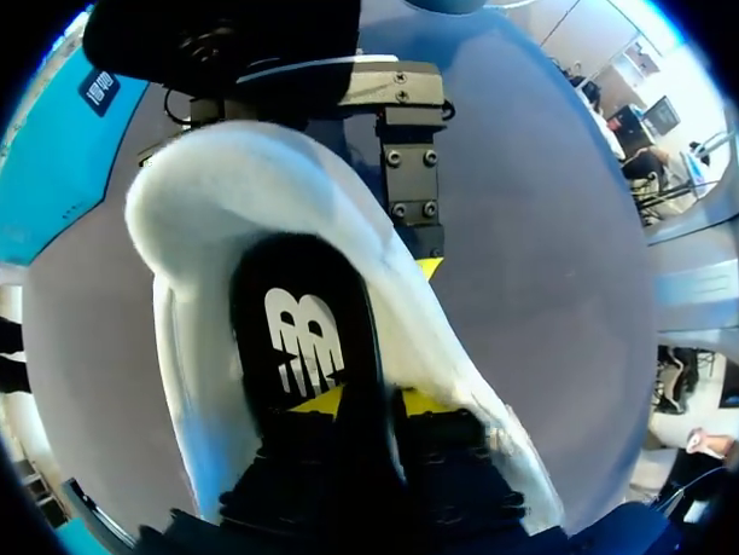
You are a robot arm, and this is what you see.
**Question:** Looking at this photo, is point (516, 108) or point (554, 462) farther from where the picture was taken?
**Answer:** Point (516, 108).

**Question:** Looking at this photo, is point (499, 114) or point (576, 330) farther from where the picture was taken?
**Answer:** Point (499, 114).

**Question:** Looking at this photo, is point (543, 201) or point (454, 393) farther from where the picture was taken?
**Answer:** Point (543, 201).

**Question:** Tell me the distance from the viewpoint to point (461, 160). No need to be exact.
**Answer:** ~17 cm.

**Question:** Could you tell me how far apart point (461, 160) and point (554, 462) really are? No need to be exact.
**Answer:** ~28 cm.

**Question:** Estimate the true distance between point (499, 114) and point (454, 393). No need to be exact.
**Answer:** ~24 cm.

